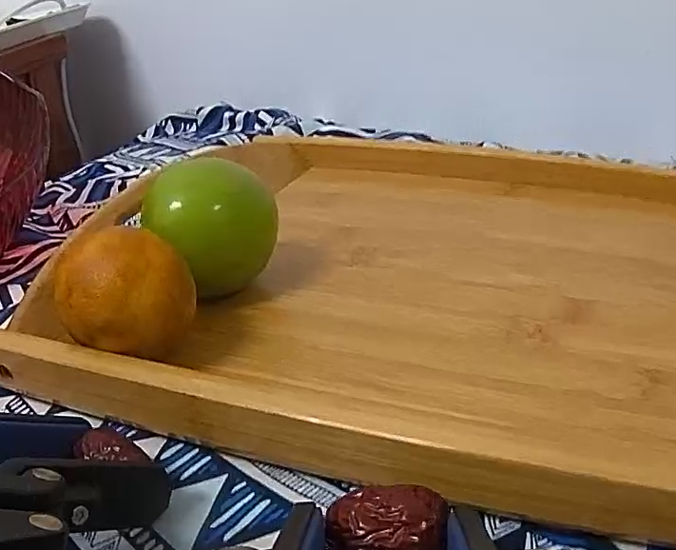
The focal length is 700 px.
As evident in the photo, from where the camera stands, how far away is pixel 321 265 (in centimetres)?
31.1

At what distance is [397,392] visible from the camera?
0.744 ft

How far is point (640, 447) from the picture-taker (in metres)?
0.190

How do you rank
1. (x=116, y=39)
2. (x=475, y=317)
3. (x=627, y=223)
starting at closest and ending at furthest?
(x=475, y=317) < (x=627, y=223) < (x=116, y=39)

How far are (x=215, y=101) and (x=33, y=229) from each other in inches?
11.66

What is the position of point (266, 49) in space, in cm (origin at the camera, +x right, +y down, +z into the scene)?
(-6.7, -21.1, 63.7)

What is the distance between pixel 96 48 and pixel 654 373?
681mm

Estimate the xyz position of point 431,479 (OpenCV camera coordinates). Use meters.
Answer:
(0.024, 0.054, 0.181)

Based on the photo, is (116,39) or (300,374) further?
(116,39)

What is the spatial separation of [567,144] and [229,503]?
448mm

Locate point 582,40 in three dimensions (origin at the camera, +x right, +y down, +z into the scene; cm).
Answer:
(18.6, -18.6, 50.9)

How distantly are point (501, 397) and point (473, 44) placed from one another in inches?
16.04

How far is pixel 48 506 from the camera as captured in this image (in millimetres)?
136

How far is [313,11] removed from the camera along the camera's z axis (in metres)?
0.600

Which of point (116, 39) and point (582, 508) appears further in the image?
point (116, 39)

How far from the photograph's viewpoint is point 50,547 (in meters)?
0.116

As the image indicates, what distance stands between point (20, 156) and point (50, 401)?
22.4 cm

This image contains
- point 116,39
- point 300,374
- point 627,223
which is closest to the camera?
point 300,374

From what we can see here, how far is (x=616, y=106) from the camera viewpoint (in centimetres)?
51.9

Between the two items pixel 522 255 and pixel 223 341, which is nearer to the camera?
pixel 223 341

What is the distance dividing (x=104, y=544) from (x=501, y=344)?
14.8 centimetres

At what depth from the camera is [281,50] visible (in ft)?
2.071

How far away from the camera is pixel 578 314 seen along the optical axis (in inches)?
10.14
